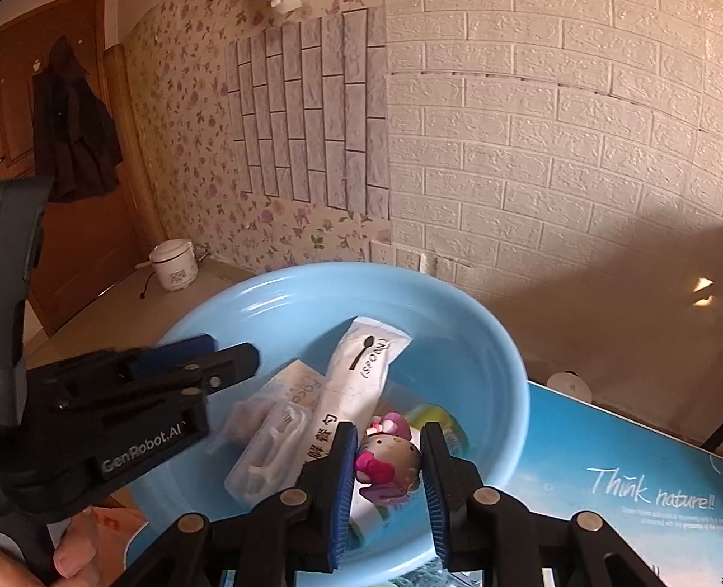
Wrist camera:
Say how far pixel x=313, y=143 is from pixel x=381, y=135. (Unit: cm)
23.5 centimeters
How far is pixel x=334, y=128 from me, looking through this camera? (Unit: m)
0.873 meters
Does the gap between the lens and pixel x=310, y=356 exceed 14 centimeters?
yes
